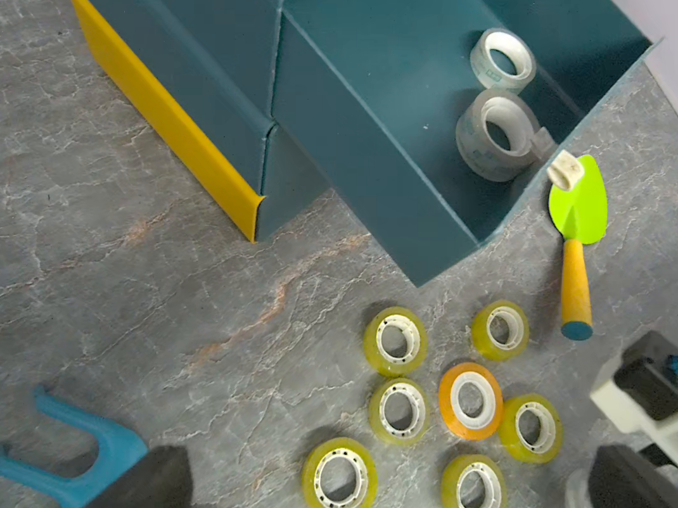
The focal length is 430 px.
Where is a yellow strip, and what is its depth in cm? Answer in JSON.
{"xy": [117, 59], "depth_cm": 30.6}
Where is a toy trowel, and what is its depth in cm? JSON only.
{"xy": [577, 206], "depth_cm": 46.1}
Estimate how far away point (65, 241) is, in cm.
30.1
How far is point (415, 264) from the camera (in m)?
0.187
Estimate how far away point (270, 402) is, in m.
0.301
